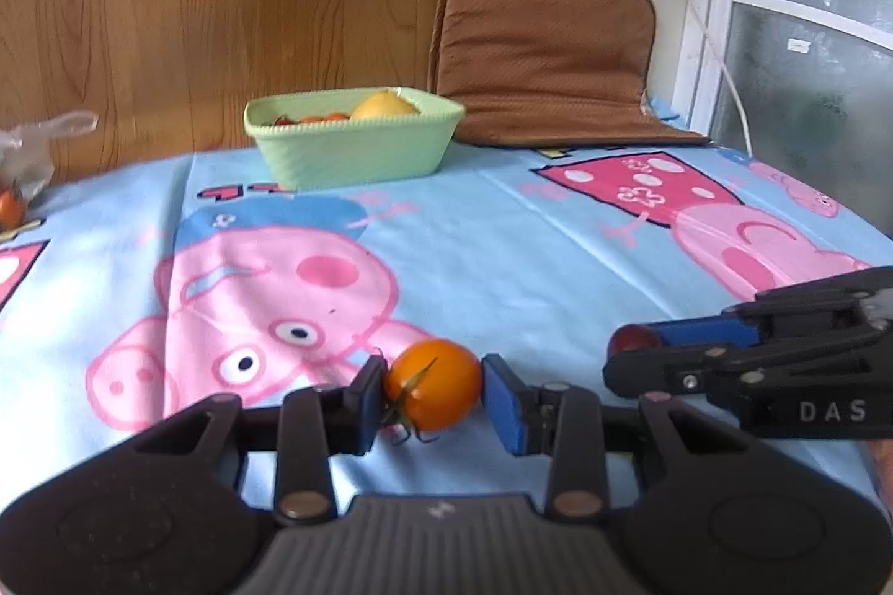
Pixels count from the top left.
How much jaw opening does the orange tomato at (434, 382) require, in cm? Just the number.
3.0

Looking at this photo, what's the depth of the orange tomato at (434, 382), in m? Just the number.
0.137

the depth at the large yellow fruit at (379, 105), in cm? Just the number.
34.2

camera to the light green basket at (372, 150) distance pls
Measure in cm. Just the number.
32.9

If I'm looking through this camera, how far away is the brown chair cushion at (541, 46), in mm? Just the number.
551

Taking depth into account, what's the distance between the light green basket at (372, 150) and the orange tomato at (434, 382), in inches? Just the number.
9.0

